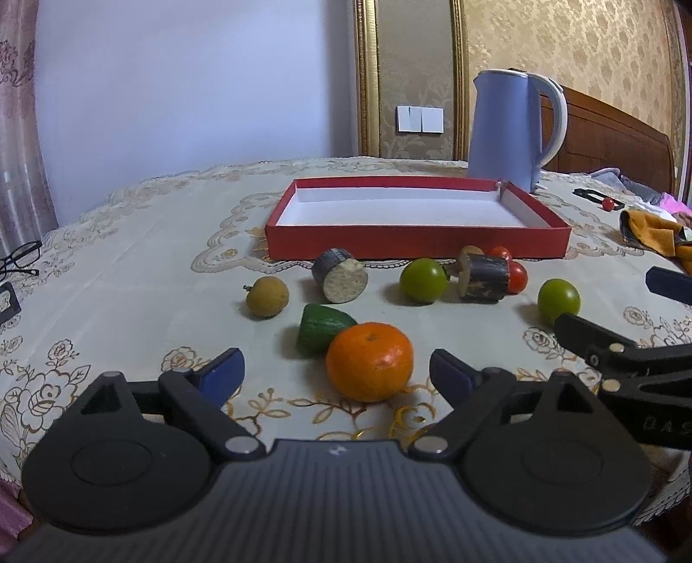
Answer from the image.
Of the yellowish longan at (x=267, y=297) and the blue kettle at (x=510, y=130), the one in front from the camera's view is the yellowish longan.
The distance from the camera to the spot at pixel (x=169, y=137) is 92.1 cm.
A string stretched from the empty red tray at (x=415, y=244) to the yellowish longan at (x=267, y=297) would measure 14.4 cm.
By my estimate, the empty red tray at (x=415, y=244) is 28.2 cm from the camera.
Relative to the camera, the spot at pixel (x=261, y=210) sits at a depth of 43.2 cm.
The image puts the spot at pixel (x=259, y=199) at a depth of 48.1 cm.
